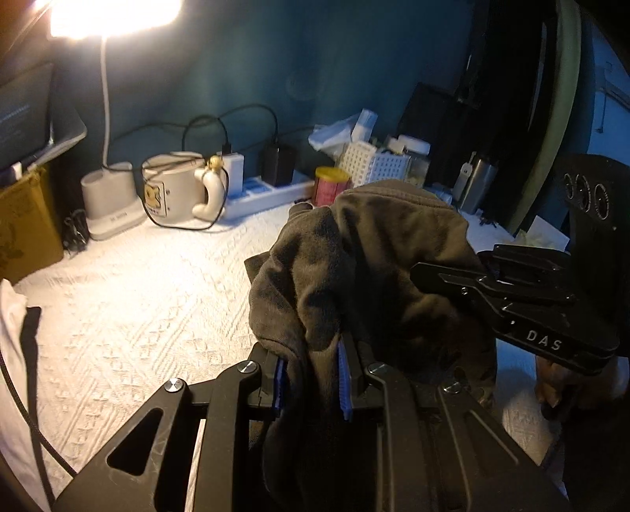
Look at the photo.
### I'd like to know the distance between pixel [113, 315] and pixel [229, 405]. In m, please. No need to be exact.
Approx. 0.21 m

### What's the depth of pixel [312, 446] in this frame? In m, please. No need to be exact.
Approx. 0.09 m

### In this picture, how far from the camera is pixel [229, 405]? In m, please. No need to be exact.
Approx. 0.06 m

